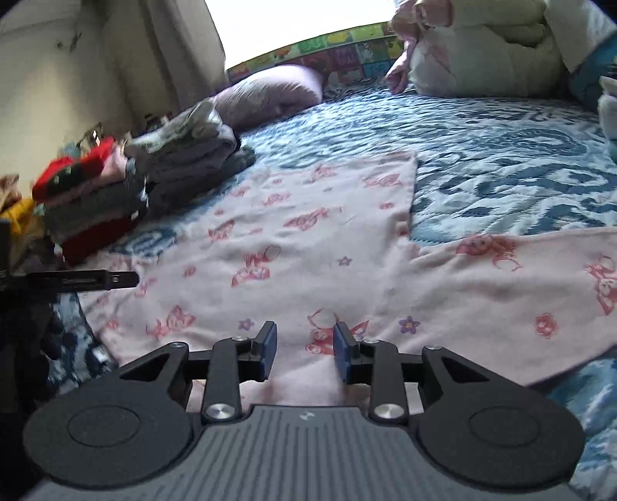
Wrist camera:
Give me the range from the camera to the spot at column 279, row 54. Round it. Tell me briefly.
Its depth is about 1.5 m.
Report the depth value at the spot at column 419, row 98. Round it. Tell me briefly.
Its depth is about 0.8 m.
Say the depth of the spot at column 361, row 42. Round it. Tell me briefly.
About 1.3 m.
